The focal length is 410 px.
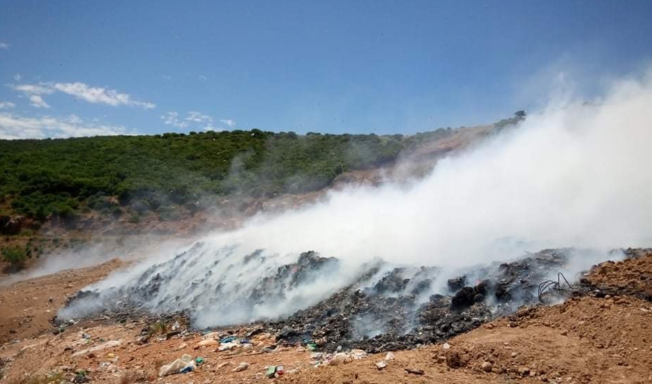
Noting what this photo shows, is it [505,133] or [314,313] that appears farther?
[505,133]

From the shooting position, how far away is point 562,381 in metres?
4.25

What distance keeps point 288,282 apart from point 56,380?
4.85 metres

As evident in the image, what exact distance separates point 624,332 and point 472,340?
1715 millimetres

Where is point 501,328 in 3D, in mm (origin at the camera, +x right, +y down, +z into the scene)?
(2432, 1892, 5667)

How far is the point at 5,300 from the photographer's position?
13.9 metres

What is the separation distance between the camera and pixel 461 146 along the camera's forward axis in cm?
2232

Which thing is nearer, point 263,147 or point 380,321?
point 380,321

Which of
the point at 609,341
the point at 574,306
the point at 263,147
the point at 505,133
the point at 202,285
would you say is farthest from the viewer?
the point at 263,147

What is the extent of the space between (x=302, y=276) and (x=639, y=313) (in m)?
6.64

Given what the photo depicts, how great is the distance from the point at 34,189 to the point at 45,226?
14.4ft

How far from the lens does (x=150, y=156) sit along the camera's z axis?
31902mm

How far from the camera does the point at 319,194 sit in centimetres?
2202

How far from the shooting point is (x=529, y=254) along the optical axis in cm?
783

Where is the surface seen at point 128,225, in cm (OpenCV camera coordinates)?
(-1078, 183, 2239)

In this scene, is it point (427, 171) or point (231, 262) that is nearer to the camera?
point (231, 262)

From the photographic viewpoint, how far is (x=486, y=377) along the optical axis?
15.0 ft

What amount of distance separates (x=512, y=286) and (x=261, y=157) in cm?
2661

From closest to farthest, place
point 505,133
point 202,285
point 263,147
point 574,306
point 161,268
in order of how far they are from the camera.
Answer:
point 574,306, point 202,285, point 161,268, point 505,133, point 263,147

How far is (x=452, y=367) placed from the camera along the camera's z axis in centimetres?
495

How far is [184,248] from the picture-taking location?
1688 cm

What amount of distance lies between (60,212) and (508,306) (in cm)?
2350

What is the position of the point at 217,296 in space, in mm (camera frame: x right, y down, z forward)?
(-2823, 2714, 10639)
